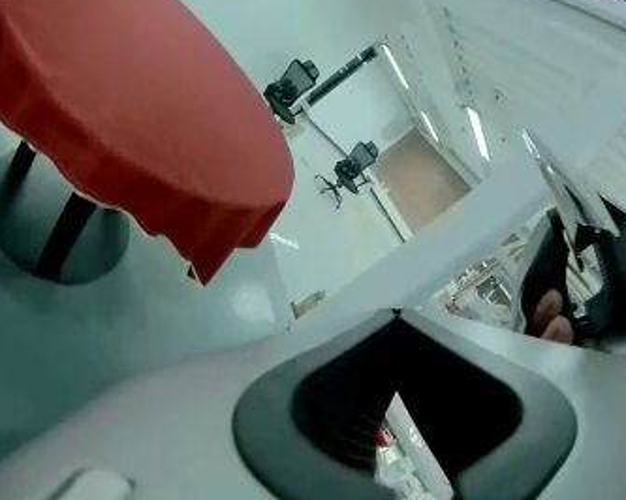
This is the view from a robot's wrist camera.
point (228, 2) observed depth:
277 cm.
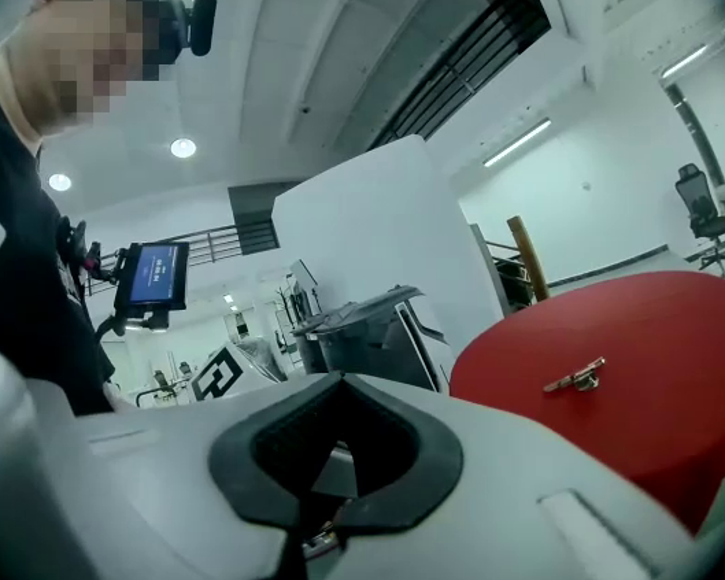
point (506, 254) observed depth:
294 cm.
